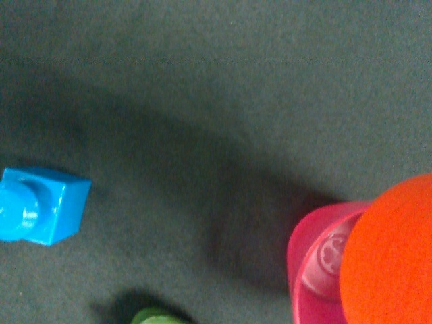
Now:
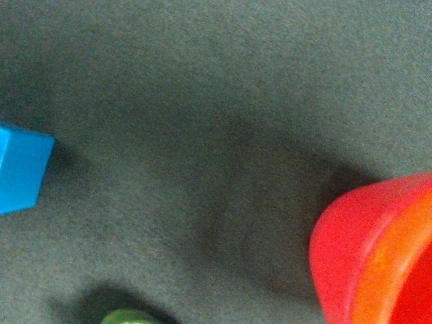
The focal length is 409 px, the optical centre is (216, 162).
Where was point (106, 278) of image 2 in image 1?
[134, 285]
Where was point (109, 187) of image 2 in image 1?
[133, 216]
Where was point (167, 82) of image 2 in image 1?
[175, 135]
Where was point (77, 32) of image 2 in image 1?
[105, 100]
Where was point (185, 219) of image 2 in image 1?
[191, 239]
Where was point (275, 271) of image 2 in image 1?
[261, 275]
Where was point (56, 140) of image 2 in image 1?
[92, 182]
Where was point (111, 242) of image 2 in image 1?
[136, 258]
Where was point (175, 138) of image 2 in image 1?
[182, 177]
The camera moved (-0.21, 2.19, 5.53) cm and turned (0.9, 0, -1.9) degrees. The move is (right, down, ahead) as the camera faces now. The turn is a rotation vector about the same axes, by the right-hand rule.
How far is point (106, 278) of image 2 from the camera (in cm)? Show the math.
Same point in image 1: (134, 285)
Lens distortion: small
With the camera's turn undone = (134, 285) rotated by (-0.9, 0, 1.9) degrees = (129, 289)
Shift in x = 129 − 106 = 23 px
Pixels from centre = 129 − 216 = -87 px
Depth = (focal length × move right − pixels from centre × move ahead) / shift = (409 × (-0.21) − (-87) × 5.53) / 23 = (-85.89 − (-481.11)) / 23 = 395.22 / 23 = 17.2 cm
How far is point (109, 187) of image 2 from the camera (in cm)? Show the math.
Same point in image 1: (133, 216)
Lens distortion: small
With the camera's turn undone = (133, 216) rotated by (-0.9, 0, 1.9) degrees = (131, 220)
Shift in y = 220 − 187 = 33 px
Pixels from centre = 220 − 162 = 58 px
Depth = (focal length × move down − pixels from centre × move ahead) / shift = (409 × 2.19 − 58 × 5.53) / 33 = (895.71 − 320.74) / 33 = 574.97 / 33 = 17.4 cm
